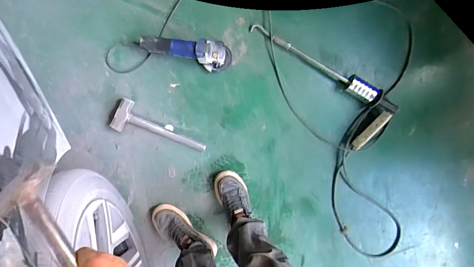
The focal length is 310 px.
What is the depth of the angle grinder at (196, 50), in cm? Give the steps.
Edge pixels: (139, 45), (232, 59)
True size ~ 30.1 cm
Apparent size = sqrt((232 - 139)**2 + (59 - 45)**2) = 94 px
Distance from the camera = focal length * true size / apparent size = 310 * 30.1 / 94 = 99.3 cm
